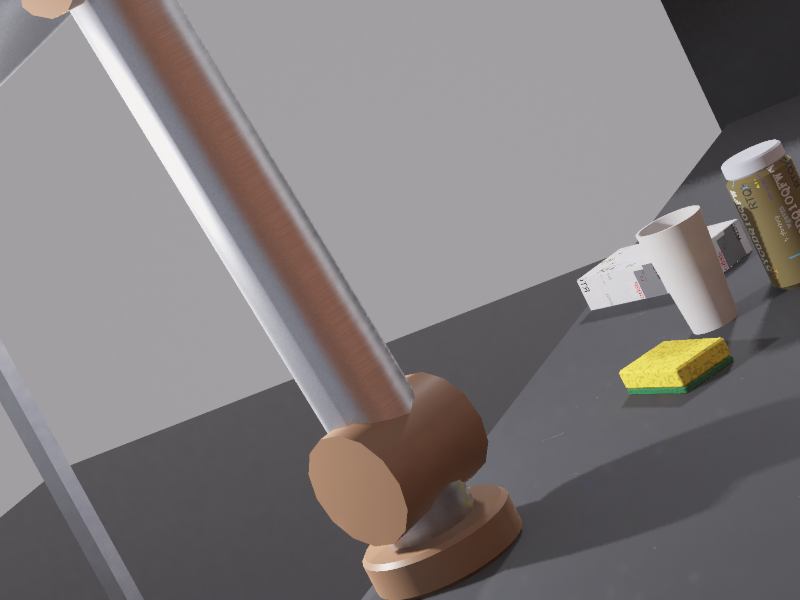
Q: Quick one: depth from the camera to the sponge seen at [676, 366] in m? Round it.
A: about 1.7 m
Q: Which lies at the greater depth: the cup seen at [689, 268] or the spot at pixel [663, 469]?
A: the cup seen at [689, 268]
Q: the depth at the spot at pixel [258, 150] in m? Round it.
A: about 1.5 m
